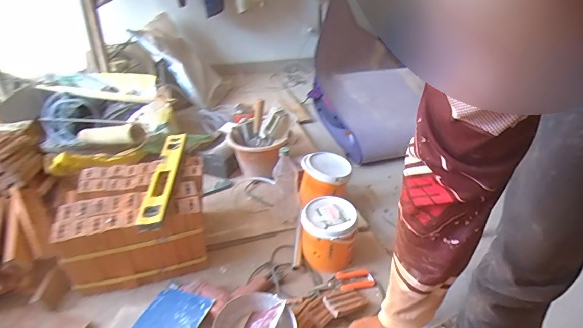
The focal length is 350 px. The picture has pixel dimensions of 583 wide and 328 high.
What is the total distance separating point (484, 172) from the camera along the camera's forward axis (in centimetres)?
31.8

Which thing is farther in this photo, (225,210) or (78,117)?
(78,117)

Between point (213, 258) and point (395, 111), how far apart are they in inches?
45.68

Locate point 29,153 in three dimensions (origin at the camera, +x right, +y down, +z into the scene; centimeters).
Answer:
(-81.9, -3.4, 110.8)

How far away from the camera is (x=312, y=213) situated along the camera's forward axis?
1.011 meters

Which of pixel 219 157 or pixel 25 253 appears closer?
pixel 25 253

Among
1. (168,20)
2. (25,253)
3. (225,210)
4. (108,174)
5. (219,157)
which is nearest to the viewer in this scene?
(25,253)

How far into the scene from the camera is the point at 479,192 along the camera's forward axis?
33.8 cm

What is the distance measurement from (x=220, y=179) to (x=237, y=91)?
957 mm

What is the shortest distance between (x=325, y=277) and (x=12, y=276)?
0.802 metres

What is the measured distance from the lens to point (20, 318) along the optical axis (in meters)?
0.869

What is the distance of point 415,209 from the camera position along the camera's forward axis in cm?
38.9

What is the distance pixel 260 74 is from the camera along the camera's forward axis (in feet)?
7.817

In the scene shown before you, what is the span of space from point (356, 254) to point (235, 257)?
1.216 ft

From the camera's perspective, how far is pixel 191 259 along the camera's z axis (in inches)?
39.56

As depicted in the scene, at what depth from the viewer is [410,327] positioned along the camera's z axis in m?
0.470

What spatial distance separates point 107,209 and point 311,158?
62.6cm

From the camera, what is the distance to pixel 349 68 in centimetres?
199.6

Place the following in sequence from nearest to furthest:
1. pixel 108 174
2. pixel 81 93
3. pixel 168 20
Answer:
pixel 108 174 < pixel 81 93 < pixel 168 20

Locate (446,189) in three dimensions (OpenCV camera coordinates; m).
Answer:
(0.155, 0.025, 0.354)

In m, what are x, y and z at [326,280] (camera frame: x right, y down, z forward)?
(0.101, 0.332, 1.012)

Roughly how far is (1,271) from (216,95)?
1364 millimetres

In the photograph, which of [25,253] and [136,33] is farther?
[136,33]
